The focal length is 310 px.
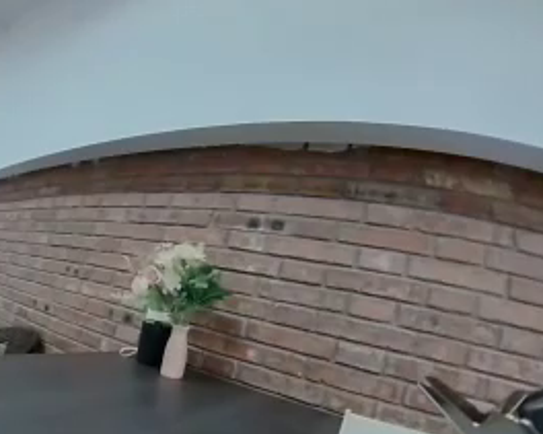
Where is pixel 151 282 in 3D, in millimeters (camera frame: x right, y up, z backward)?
(-255, -131, -621)

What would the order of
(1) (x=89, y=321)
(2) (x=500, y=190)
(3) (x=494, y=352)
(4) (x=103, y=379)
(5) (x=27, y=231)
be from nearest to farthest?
(4) (x=103, y=379) < (3) (x=494, y=352) < (2) (x=500, y=190) < (1) (x=89, y=321) < (5) (x=27, y=231)

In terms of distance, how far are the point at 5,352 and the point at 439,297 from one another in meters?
1.601

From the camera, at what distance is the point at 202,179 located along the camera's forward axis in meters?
1.010

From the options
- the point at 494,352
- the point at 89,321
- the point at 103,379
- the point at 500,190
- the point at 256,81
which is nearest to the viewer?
the point at 103,379

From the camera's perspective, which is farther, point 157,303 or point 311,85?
point 311,85

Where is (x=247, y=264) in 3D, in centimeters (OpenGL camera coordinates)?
(-6.5, -12.8, -85.5)

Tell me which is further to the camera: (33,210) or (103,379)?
(33,210)

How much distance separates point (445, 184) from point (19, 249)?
1.799 m

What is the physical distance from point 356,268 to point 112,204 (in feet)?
2.998

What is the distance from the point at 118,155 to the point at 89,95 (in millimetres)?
297

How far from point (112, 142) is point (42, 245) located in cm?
64.4

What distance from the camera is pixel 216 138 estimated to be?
942 mm

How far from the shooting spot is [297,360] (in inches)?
28.17

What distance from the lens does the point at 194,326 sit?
841 millimetres

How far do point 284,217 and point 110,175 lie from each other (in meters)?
0.764

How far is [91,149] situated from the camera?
1.122 m

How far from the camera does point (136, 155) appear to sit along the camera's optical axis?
116.5cm

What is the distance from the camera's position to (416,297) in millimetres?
688

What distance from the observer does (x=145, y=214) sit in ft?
3.449

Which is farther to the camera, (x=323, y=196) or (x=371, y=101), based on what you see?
(x=323, y=196)

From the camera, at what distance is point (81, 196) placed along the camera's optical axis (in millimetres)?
1222

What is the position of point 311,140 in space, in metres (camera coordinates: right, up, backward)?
(0.105, 0.203, -0.858)
